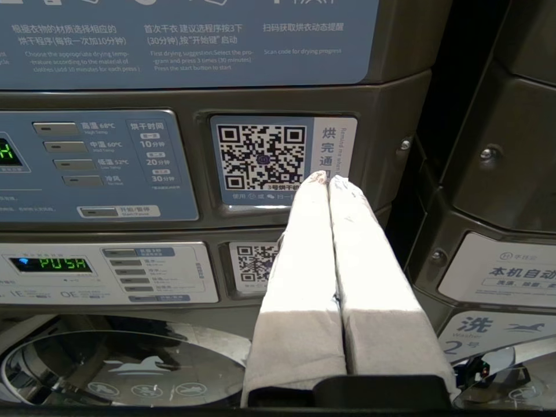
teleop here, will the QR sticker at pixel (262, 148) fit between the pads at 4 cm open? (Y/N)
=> N
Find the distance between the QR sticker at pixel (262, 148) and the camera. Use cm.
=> 27 cm
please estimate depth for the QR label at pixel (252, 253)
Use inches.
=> 14 in
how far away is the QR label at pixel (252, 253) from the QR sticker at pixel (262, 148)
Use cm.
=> 12 cm
